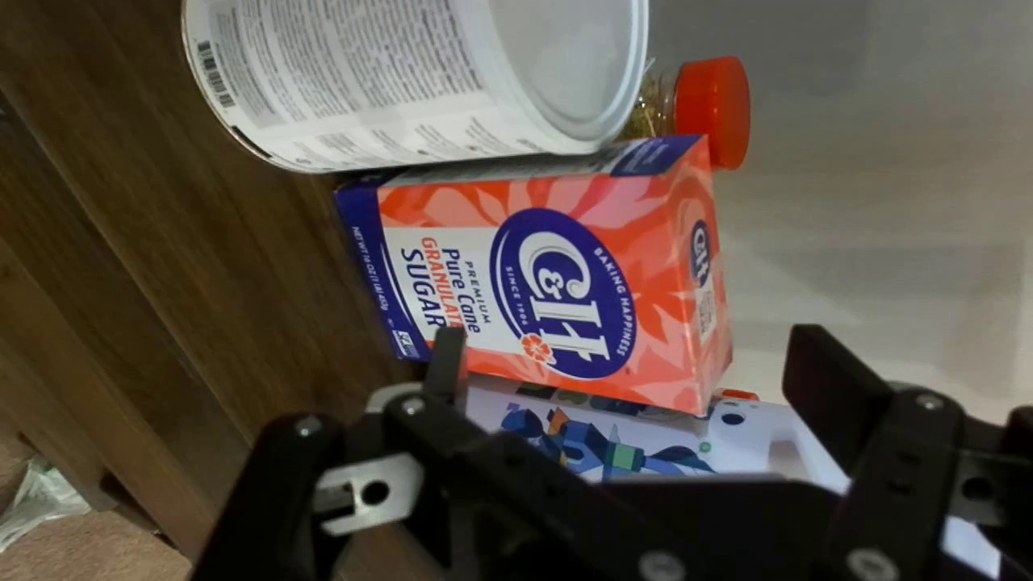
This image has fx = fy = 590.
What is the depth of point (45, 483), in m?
1.069
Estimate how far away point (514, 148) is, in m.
0.190
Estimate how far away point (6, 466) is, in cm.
103.7
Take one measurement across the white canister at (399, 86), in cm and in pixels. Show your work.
True size ≈ 16.6 cm
Opposite edges: (199, 86), (639, 86)
Apparent size = 639 − 199 = 440 px
